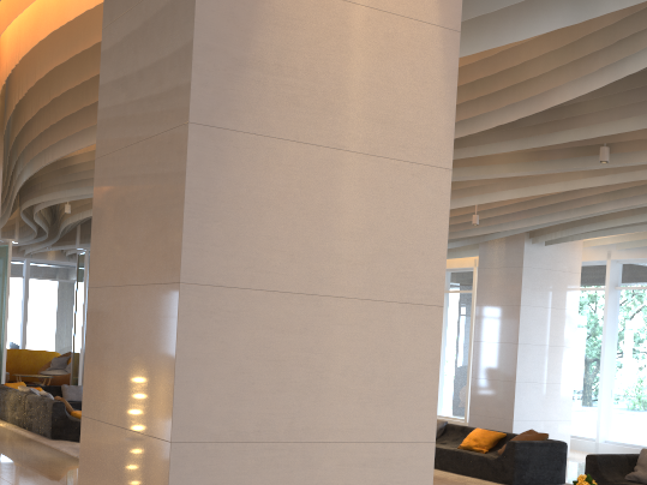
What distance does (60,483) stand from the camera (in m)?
11.7

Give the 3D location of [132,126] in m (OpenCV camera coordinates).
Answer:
(-0.83, -0.50, 4.95)

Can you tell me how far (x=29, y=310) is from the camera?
30.6 metres

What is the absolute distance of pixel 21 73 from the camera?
10927mm

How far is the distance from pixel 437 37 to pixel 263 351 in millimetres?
1631

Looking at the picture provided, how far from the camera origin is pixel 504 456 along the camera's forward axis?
43.4 ft

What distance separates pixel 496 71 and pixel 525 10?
1.72 metres

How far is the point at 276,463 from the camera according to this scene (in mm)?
4413

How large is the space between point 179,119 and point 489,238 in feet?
42.9

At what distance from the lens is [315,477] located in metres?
4.49

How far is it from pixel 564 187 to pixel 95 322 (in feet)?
24.3

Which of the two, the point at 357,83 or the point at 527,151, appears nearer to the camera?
the point at 357,83

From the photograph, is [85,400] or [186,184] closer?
[186,184]

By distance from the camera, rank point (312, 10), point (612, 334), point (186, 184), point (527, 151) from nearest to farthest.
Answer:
point (186, 184), point (312, 10), point (527, 151), point (612, 334)

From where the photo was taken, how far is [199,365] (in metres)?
4.28

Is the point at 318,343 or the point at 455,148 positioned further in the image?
the point at 455,148

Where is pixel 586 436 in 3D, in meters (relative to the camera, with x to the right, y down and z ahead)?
(4.84, 3.55, 19.06)

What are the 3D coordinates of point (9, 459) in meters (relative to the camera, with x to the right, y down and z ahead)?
(-3.91, 2.72, 13.62)

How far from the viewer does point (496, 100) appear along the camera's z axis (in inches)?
331

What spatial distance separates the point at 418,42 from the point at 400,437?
176cm

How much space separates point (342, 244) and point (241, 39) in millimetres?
918

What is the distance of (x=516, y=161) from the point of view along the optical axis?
10579 millimetres

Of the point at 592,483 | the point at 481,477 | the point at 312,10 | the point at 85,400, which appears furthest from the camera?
the point at 481,477
